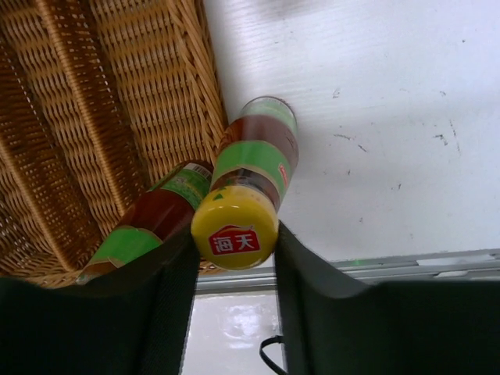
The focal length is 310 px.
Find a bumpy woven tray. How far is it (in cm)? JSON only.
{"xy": [110, 94], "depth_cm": 26.9}
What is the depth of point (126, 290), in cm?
6.6
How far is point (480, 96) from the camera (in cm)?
25.2
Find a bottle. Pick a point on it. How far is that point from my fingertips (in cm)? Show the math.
Where the fingertips would meet: at (237, 226), depth: about 14.9 cm
Bottle: at (235, 223), depth: about 11.6 cm
Ahead = object depth - fingertip depth = 11.6 - 14.9 = -3.3 cm
Right of the fingertips: about 0.1 cm
Down from the fingertips: about -0.5 cm
Distance = sqrt(ahead^2 + right^2 + down^2) = sqrt((-3.3)^2 + 0.1^2 + (-0.5)^2) = 3.3 cm
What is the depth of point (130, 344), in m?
0.062
